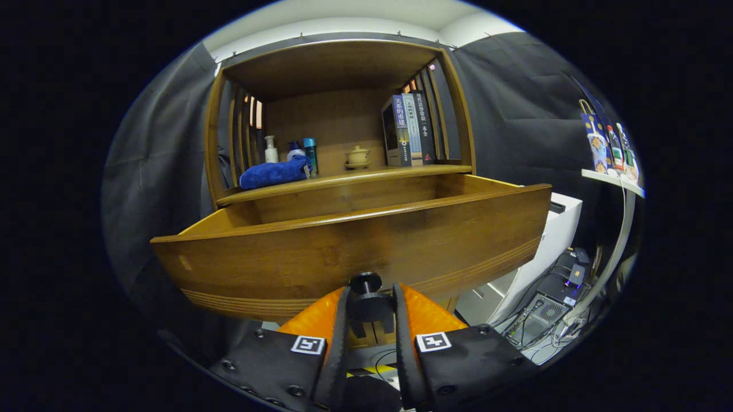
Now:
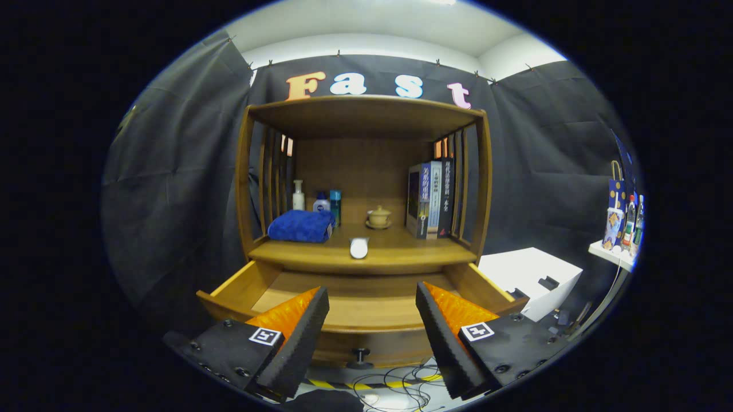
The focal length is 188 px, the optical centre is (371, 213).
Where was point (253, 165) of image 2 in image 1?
[224, 146]
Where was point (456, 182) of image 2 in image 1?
[431, 110]
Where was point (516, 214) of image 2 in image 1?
[498, 161]
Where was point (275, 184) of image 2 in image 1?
[246, 137]
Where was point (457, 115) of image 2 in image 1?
[419, 52]
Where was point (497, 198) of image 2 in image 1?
[476, 147]
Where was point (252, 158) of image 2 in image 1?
[223, 139]
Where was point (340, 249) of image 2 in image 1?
[319, 179]
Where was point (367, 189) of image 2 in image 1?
[341, 136]
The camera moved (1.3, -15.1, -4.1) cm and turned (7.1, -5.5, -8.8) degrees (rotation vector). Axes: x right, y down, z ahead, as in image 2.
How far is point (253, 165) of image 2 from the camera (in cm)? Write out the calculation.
Match in image 1: (224, 146)
Lens distortion: too large to triangulate
Estimated depth ≈ 105.5 cm
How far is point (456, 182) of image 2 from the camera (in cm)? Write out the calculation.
Match in image 1: (431, 110)
Lens distortion: too large to triangulate
Estimated depth ≈ 50.6 cm
